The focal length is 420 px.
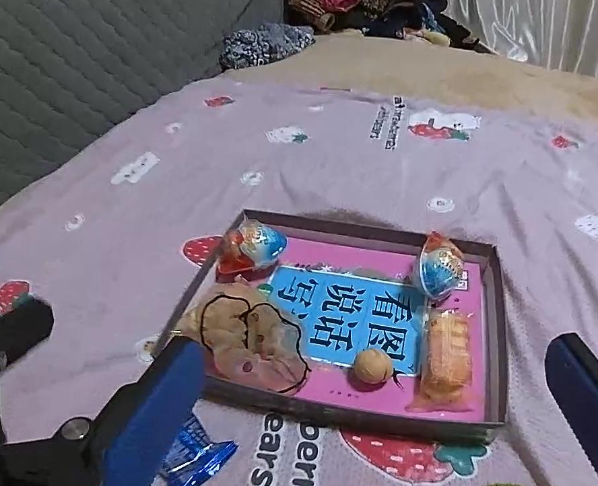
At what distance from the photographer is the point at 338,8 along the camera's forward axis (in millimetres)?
1515

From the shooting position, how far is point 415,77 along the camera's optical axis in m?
1.035

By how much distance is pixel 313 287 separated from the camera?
43.6 centimetres

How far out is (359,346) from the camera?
373 millimetres

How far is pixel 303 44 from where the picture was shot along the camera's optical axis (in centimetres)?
133.5

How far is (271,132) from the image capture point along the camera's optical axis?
2.335 feet

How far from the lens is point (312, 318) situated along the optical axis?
1.323ft

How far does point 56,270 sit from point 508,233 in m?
0.571

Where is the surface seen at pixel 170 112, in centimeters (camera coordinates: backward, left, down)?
(-80.7, 27.8, -26.5)

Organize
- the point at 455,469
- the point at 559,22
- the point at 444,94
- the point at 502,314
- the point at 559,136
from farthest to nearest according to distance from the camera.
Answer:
the point at 559,22 → the point at 444,94 → the point at 559,136 → the point at 502,314 → the point at 455,469

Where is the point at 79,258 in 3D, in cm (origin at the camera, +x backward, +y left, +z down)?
(-47.5, 28.3, 2.2)

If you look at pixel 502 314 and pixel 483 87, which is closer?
pixel 502 314

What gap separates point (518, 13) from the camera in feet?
6.123

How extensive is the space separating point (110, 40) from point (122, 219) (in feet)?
1.760

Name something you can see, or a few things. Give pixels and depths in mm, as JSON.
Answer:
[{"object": "walnut", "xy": [372, 365], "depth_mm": 326}, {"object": "blue snack packet", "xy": [195, 460], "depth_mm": 276}, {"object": "shallow grey box", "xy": [500, 341], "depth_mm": 339}, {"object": "beige pouch", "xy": [248, 332], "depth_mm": 344}]

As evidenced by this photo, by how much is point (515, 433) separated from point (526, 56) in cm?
229.1

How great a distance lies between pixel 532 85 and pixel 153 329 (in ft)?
3.889
